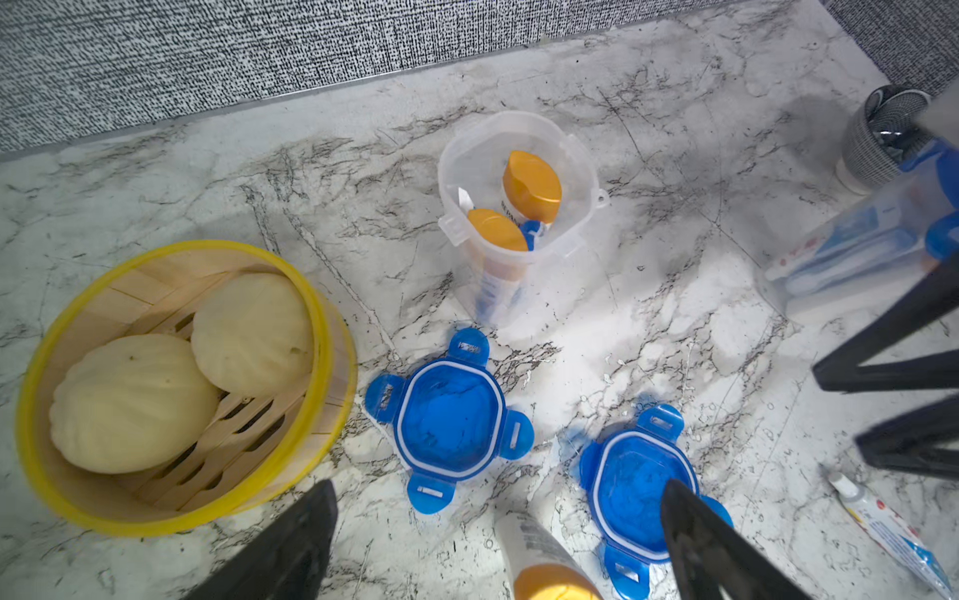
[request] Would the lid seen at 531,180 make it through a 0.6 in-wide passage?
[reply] Nope.
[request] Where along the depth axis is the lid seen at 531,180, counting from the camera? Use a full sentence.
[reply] The lid seen at 531,180 lies at roughly 0.19 m from the camera.
